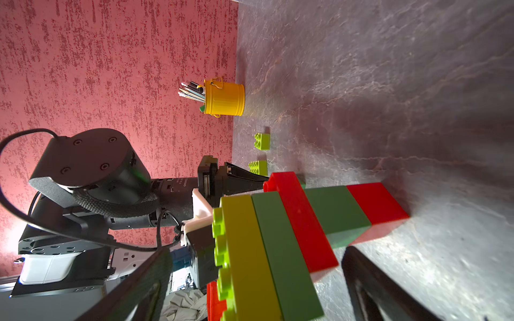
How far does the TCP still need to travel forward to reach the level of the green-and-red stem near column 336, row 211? Approximately 33mm
